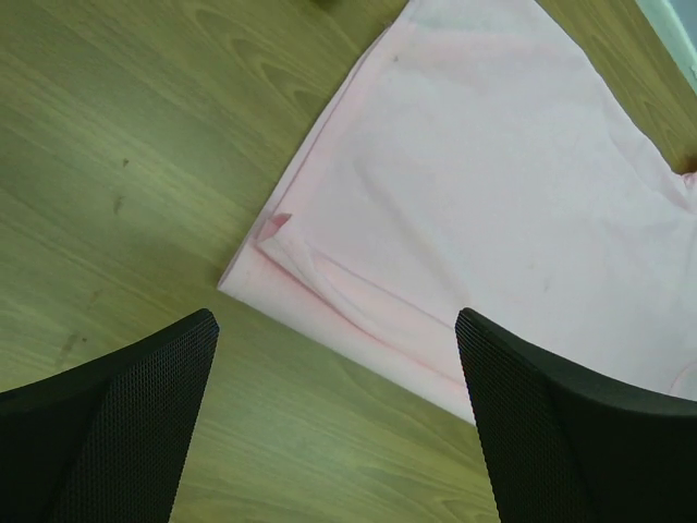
- In terms of distance to the camera, which is greater: pixel [634, 397] or pixel [143, 145]?
- pixel [143, 145]
- how much further is pixel [637, 267] than pixel [41, 121] from the cam
- 22.0 centimetres
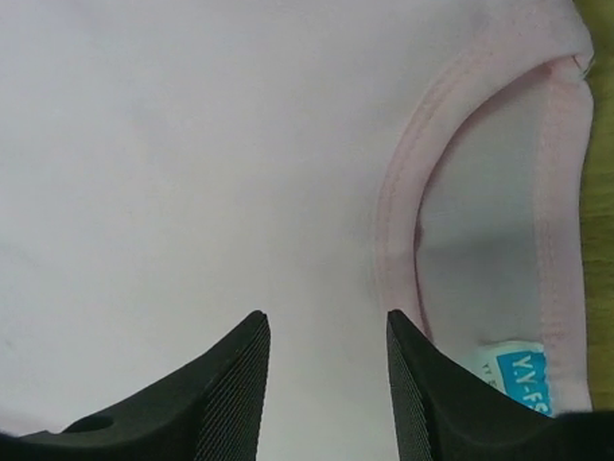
- In terms of distance to the camera, which is greater: pixel [445, 47] or pixel [295, 209]?
- pixel [295, 209]
- how much further is pixel [119, 228] than pixel [288, 20] from the cam
- 6.9 centimetres
